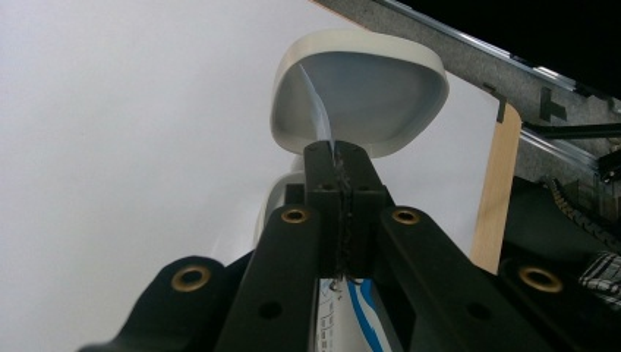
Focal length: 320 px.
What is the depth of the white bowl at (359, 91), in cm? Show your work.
Physical size ≈ 7.3 cm
Edges: (273, 88), (445, 98)
Size in pixels = sqrt((445 - 273)^2 + (98 - 88)^2) = 172 px
Depth = focal length * physical size / size in pixels = 320 * 7.3 / 172 = 13.6 cm
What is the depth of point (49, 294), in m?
0.21
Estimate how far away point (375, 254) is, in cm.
8.6
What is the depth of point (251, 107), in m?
0.31
